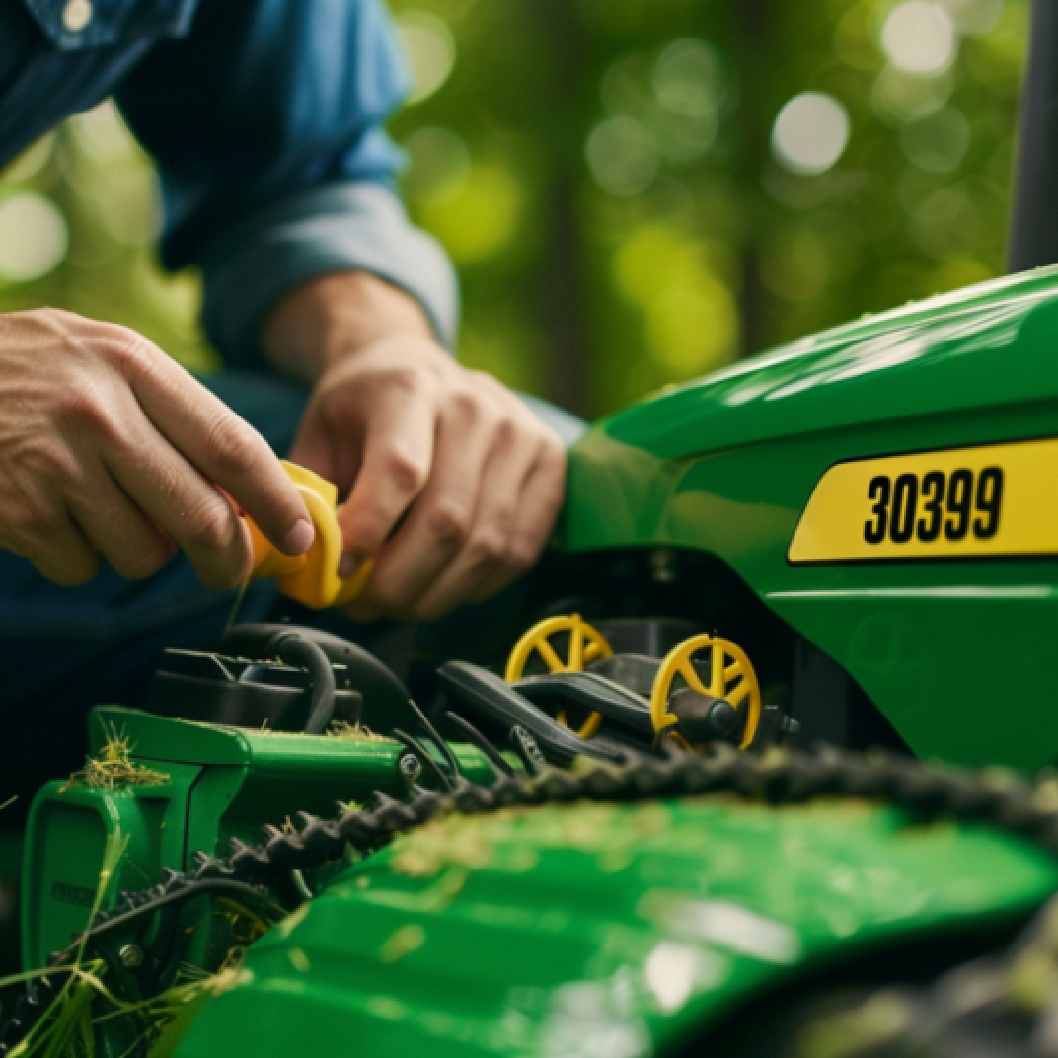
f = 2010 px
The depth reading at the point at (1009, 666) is 56 cm.
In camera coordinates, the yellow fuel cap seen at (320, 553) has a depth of 74 cm.
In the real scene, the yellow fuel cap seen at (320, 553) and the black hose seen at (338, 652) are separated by 5 cm, point to point.
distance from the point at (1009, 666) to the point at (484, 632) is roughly 33 cm
